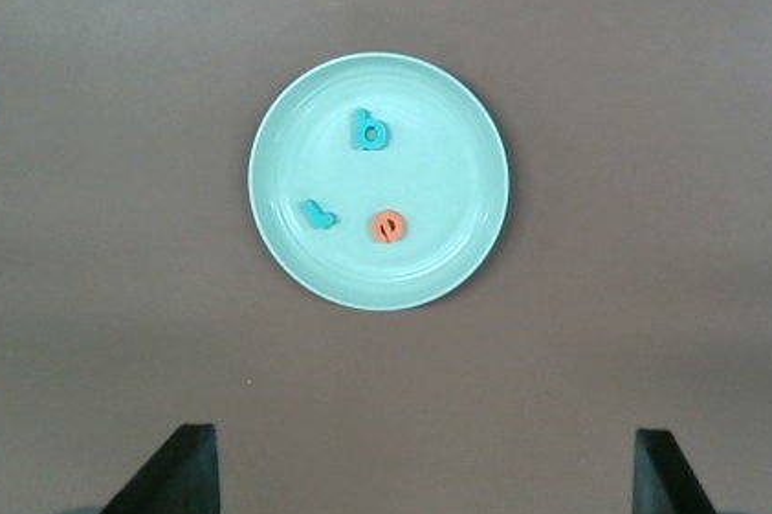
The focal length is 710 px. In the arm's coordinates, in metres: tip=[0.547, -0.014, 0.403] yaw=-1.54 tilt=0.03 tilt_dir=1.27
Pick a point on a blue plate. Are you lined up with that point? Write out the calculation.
Blue plate: pixel (374, 133)
Where the gripper would land: (475, 209)
Gap right in the picture ≈ -0.078 m
Gap up in the picture ≈ 0.060 m
Picture right, in the arm's axes = (cos(yaw), sin(yaw)) = (cos(-1.54), sin(-1.54)) = (0.031, -1.000)
Picture up, in the arm's axes = (-sin(yaw), cos(yaw)) = (1.000, 0.031)
Move = gap right × picture right + gap up × picture up = -0.078 × (0.031, -1.000) + 0.060 × (1.000, 0.031) = (0.058, 0.080) m
Goal = tip + move = (0.547, -0.014) + (0.058, 0.080) = (0.605, 0.066) m
Distance to move = √(0.058² + 0.080²) = 0.099 m
Lined up (within 0.02 m)? 0.099 ≥ 0.02, so no
